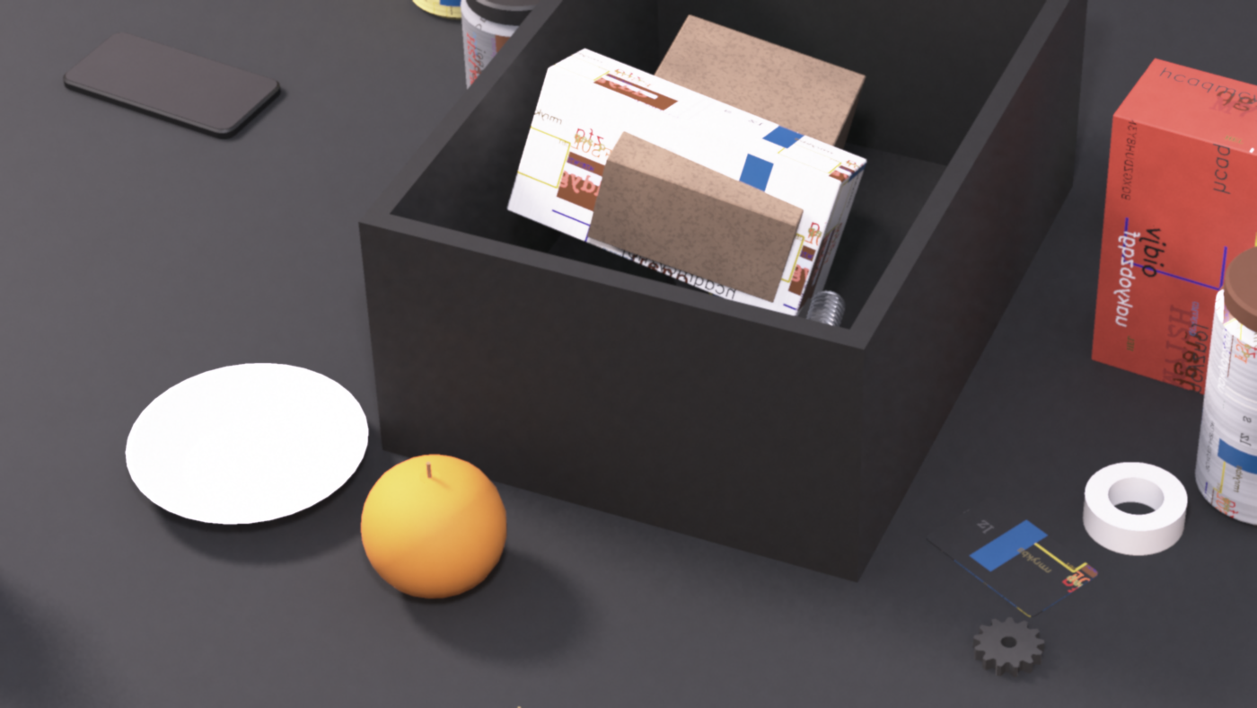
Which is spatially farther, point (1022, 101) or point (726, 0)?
point (726, 0)

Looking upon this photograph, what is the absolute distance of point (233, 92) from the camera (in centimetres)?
209.5

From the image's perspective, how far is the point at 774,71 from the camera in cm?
184.4

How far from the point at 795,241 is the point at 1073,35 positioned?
26.7 centimetres

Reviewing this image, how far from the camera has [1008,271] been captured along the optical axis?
6.187ft

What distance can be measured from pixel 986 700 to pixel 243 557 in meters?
0.43

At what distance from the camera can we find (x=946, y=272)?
5.707 ft

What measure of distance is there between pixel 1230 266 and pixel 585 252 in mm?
448

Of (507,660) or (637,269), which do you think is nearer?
(507,660)

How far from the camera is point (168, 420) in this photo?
5.977 feet

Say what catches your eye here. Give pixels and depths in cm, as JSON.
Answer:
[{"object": "plate", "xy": [247, 443], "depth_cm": 182.1}, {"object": "box", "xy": [704, 200], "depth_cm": 173.5}]

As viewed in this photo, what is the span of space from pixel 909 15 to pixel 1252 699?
1.740ft

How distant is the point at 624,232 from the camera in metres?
1.76

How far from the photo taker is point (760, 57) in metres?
1.85

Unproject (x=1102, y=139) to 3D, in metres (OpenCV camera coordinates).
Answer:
(0.315, -0.142, 2.038)

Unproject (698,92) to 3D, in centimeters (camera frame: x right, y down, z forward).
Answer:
(4.2, -15.4, 181.0)

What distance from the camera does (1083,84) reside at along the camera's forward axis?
2087mm
